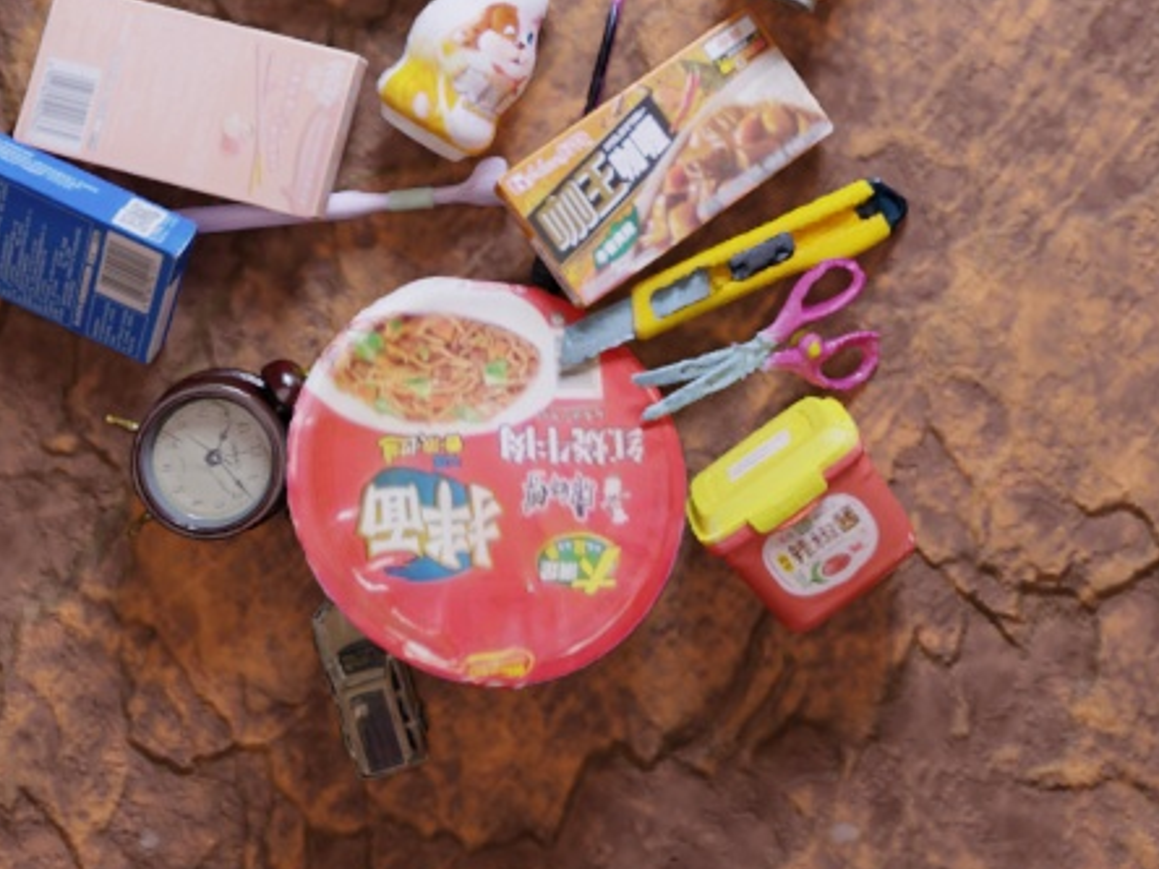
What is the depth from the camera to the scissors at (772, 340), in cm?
114.5
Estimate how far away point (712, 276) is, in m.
1.144
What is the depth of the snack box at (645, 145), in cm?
115.6
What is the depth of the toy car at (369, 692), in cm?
116.8
